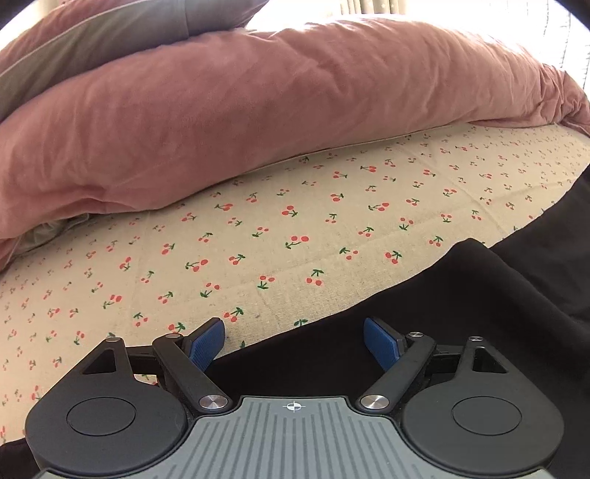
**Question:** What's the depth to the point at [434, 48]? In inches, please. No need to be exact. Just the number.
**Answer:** 10

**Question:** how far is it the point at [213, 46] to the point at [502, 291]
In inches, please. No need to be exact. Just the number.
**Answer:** 12

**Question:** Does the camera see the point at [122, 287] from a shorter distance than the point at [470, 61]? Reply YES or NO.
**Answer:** YES

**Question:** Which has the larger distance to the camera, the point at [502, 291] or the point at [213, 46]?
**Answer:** point at [213, 46]

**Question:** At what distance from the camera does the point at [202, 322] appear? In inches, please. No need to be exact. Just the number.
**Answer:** 6

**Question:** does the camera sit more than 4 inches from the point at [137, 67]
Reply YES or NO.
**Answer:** YES

